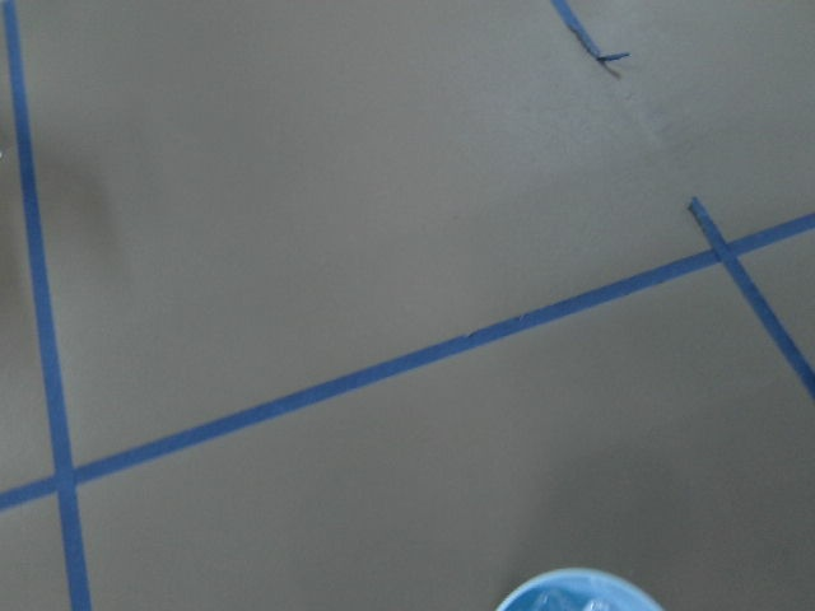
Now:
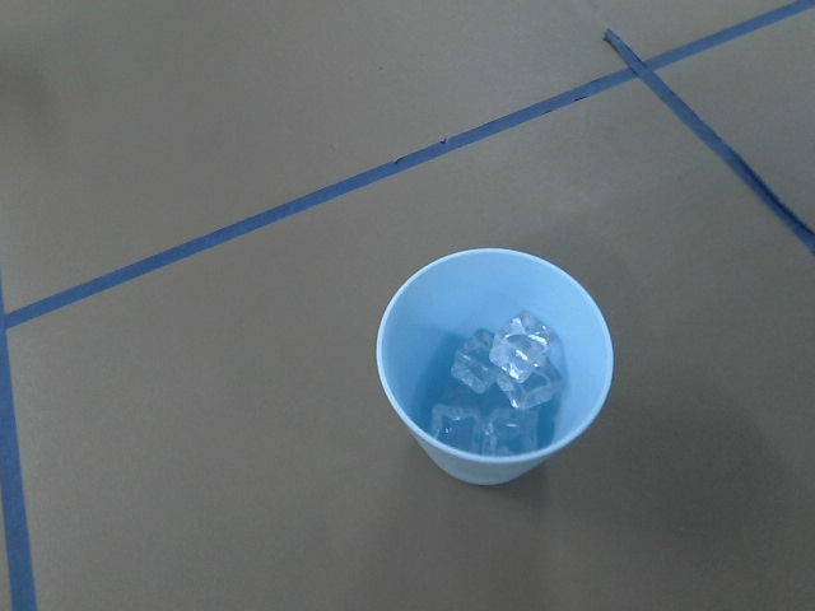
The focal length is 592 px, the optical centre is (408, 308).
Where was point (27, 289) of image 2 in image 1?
[95, 443]
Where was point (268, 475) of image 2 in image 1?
out of view
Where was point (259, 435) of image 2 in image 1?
out of view
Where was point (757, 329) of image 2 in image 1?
[803, 581]
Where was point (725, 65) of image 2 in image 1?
[810, 259]
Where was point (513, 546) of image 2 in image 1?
out of view
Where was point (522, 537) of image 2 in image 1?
out of view
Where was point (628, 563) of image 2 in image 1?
out of view
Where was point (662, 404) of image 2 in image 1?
out of view
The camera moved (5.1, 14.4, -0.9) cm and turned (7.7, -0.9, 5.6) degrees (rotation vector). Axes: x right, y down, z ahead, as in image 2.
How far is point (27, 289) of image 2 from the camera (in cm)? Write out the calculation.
In image 1: (95, 443)
Lens distortion: small
Corrected for the turn = (95, 443) rotated by (-7.7, 0.9, -5.6) degrees = (112, 559)
Disparity in y = 559 - 289 = 270 px
Pixels from centre = 559 - 308 = 251 px
Depth = (focal length * move down - pixels from centre * move ahead) / disparity = (592 * 14.4 - 251 * (-0.9)) / 270 = (8524.8 - (-225.9)) / 270 = 8750.7 / 270 = 32.4 cm
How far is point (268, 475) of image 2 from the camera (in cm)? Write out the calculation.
In image 1: out of view, so can't triangulate
Depth by eye ≈ 26.4 cm
